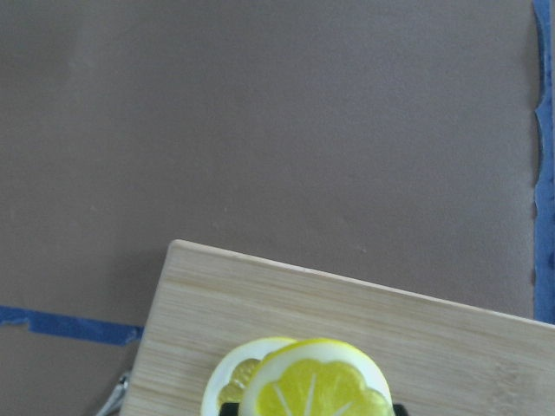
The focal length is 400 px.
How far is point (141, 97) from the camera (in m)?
0.227
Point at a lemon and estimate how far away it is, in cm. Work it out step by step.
Position in the image: (313, 377)
Edge pixels: (251, 377), (383, 377)
Apparent span = 383 - 251 = 132 px
Real span ~ 4.4 cm
Distance from the camera = focal length * real span / apparent span = 400 * 4.4 / 132 = 13.3 cm
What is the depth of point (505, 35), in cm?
22.9
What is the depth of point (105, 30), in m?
0.238
